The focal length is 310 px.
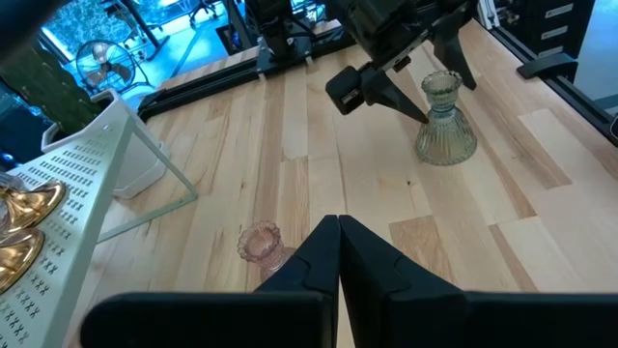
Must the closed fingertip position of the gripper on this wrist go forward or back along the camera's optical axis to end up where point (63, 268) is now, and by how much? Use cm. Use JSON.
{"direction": "forward", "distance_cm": 12.2}

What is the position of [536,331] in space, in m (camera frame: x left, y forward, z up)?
(-0.026, 0.036, -0.018)

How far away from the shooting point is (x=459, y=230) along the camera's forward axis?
0.32 meters

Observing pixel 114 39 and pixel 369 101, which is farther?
pixel 114 39

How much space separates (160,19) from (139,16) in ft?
0.95

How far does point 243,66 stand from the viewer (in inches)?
30.38

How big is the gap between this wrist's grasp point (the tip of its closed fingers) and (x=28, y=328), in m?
0.23

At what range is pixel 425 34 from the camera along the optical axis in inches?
13.53

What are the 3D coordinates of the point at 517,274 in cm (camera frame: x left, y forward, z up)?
(-18.1, 27.1, -8.4)

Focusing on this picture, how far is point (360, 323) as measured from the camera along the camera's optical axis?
3.02 inches

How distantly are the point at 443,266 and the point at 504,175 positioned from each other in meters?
0.13

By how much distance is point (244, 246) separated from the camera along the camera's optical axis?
0.27 meters

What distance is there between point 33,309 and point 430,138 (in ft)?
1.31

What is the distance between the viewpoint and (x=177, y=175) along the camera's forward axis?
1.518 ft

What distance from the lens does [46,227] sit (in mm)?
280

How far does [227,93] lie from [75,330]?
0.53 metres

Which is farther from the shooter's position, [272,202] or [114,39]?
[114,39]

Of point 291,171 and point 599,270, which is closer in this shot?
point 599,270

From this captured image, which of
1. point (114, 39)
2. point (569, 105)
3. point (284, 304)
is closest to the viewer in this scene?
point (284, 304)

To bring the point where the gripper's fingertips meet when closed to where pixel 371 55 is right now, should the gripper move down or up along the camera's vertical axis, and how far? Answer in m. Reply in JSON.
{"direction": "up", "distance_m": 0.156}

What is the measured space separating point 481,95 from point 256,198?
35.2 centimetres

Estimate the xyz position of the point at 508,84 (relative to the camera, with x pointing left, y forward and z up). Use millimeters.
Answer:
(-277, 435, 131)

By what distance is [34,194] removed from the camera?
0.30m

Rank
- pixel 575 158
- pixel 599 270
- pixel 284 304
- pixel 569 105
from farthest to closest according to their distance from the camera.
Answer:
pixel 569 105 > pixel 575 158 > pixel 599 270 > pixel 284 304

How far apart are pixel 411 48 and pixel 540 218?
0.22 meters

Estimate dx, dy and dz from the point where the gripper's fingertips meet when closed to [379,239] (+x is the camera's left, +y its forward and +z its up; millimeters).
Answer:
(-8, -24, 2)

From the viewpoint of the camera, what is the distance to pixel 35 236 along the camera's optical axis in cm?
26.8
